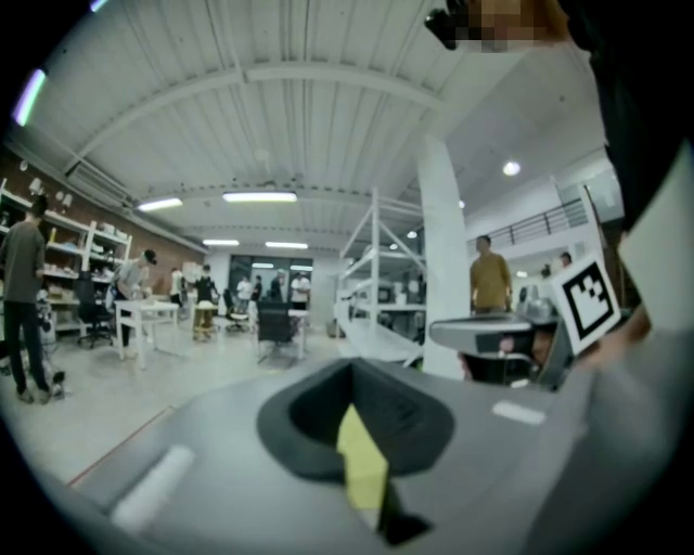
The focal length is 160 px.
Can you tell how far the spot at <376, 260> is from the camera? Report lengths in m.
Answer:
1.19
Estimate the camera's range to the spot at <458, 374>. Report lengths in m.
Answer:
0.98
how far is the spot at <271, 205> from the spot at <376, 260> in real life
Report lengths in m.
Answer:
2.95
